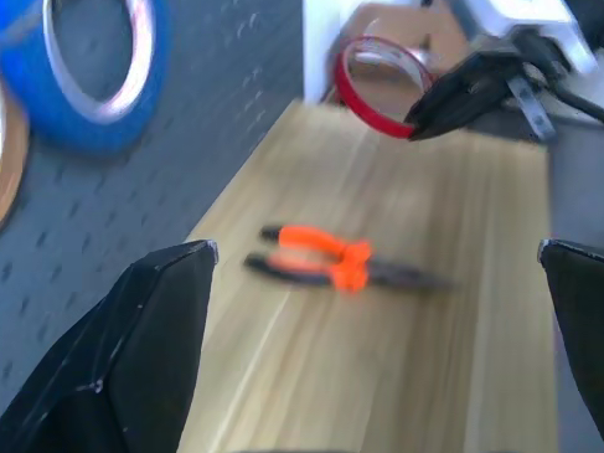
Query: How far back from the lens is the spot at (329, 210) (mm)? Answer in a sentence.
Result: The spot at (329, 210) has a depth from the camera of 437 mm.
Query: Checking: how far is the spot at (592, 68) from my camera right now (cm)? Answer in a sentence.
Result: The z-distance from the camera to the spot at (592, 68) is 25.4 cm.
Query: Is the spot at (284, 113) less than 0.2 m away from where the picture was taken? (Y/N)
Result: N
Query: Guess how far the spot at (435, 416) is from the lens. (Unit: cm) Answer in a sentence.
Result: The distance from the camera to the spot at (435, 416) is 29.7 cm.
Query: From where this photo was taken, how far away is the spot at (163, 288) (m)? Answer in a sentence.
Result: From the lens, the spot at (163, 288) is about 0.079 m away.
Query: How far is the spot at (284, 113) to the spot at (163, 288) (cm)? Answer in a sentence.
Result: Measured point to point, the spot at (284, 113) and the spot at (163, 288) are 49.4 cm apart.
